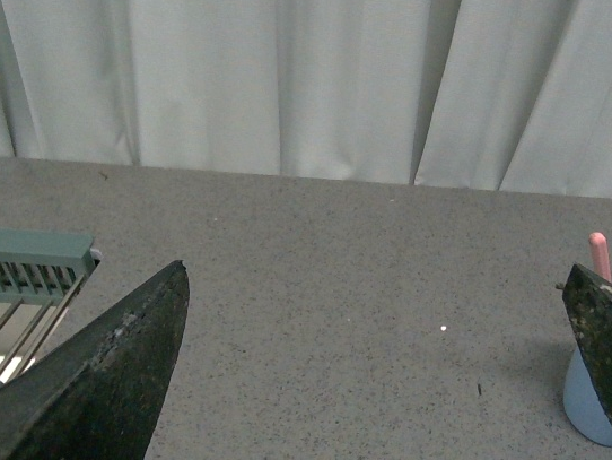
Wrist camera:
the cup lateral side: right
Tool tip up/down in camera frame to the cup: down
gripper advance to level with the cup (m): 0.144
